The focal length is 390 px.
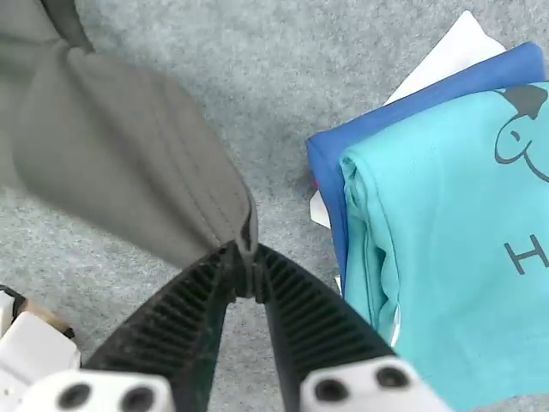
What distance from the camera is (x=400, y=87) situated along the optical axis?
0.24m

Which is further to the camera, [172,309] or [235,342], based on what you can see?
[235,342]

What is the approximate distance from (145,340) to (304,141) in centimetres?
17.7

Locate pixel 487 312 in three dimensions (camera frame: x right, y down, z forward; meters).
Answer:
(0.119, 0.060, 0.213)

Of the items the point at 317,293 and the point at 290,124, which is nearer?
the point at 317,293

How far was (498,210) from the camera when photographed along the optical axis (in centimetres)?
20.6

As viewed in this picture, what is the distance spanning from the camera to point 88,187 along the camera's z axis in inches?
8.72

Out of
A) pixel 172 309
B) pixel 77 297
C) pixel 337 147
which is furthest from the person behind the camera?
pixel 77 297

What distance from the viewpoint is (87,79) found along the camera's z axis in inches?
8.12

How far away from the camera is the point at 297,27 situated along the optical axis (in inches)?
8.73

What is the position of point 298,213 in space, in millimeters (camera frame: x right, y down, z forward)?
(20, 8, 260)

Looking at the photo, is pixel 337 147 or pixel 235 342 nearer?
pixel 337 147

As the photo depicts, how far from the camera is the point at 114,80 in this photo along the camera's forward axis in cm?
20.8

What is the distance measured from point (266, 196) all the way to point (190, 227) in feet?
0.19

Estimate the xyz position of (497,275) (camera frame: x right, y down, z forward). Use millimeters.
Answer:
(123, 40, 211)

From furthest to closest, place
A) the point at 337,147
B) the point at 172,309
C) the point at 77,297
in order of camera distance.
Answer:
the point at 77,297
the point at 337,147
the point at 172,309

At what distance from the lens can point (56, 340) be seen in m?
0.24

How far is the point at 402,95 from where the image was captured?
0.784ft

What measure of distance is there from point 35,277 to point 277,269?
0.20 m

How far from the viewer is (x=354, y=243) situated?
0.633 ft

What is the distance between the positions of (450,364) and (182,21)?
0.779 feet

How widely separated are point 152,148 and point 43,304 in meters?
0.14

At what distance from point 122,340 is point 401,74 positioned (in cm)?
21.8
